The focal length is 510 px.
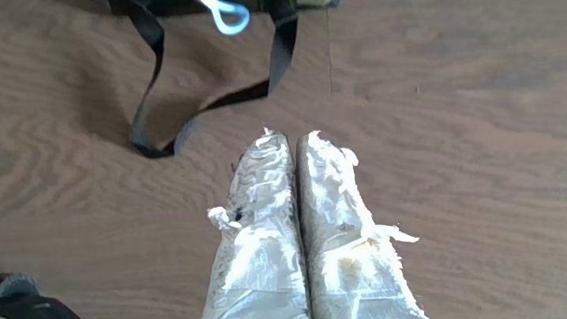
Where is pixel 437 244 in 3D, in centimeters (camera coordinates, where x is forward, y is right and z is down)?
(60.5, 17.8, 10.0)

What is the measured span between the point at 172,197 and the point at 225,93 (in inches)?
5.67

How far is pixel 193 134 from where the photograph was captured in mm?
622

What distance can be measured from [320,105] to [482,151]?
0.649ft

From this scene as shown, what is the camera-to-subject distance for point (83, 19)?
638mm

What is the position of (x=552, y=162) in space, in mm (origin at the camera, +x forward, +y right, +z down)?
(611, 311, 4)

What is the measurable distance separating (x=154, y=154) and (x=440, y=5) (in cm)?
39.1

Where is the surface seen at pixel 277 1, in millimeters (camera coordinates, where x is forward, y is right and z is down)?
(515, -8, -157)

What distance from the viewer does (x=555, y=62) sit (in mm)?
623

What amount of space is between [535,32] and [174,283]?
1.729 ft

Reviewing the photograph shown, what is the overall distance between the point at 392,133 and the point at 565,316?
0.289 m

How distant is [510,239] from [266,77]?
1.132 ft

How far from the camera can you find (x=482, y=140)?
2.016 ft

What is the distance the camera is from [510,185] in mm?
609

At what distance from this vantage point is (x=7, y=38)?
2.094 ft

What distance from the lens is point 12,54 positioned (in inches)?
25.03

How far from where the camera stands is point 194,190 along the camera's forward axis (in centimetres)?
61.6

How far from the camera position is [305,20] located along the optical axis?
2.076ft
